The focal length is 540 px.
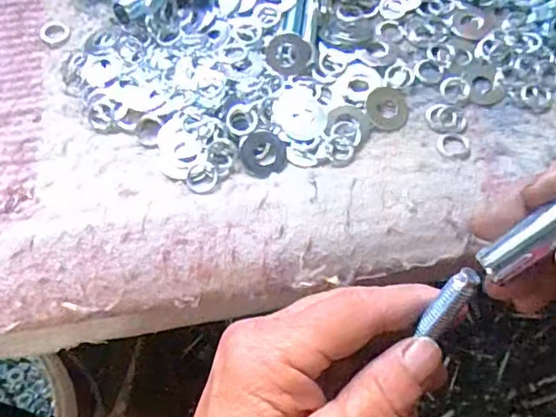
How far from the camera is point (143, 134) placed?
24.9cm

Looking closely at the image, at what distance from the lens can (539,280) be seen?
196 mm

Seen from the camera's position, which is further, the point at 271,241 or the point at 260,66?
the point at 260,66

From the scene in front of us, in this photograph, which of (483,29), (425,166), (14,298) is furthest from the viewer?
(483,29)

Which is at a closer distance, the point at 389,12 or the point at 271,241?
the point at 271,241

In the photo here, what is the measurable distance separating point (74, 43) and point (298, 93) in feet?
0.39

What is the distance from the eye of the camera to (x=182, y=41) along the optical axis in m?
0.26

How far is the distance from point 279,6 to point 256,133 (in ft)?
0.24

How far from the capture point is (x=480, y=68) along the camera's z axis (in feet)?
0.86

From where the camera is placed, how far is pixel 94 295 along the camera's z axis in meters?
0.22

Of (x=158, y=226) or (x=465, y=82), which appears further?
(x=465, y=82)

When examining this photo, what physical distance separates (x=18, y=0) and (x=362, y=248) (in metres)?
0.22

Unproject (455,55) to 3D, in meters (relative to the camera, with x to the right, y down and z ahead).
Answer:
(0.088, -0.076, 0.266)

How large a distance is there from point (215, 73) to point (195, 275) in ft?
0.32

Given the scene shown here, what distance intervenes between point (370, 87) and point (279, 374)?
150 mm

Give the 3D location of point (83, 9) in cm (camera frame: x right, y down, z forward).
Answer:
(-10.3, -10.5, 28.3)

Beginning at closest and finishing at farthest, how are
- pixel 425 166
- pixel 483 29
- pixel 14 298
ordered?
1. pixel 14 298
2. pixel 425 166
3. pixel 483 29

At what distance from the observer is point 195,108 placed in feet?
0.82

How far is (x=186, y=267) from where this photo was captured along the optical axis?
0.22 meters

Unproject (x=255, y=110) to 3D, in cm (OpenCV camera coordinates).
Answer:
(-1.0, -4.5, 24.5)

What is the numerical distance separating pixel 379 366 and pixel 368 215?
0.07 metres

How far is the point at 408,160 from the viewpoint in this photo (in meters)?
0.24

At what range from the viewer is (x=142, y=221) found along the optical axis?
0.22 meters
